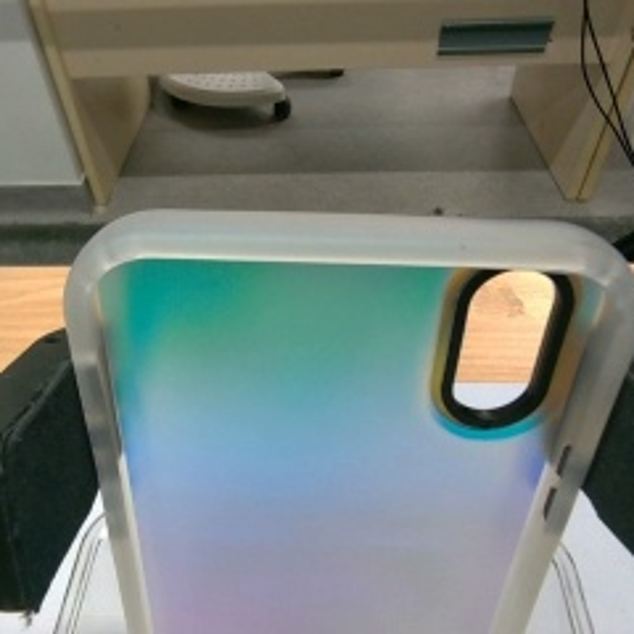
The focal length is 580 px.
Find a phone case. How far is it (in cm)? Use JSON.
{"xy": [331, 503], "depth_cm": 9.4}
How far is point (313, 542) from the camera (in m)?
0.098
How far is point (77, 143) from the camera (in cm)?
132.9
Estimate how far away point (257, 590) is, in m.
0.109
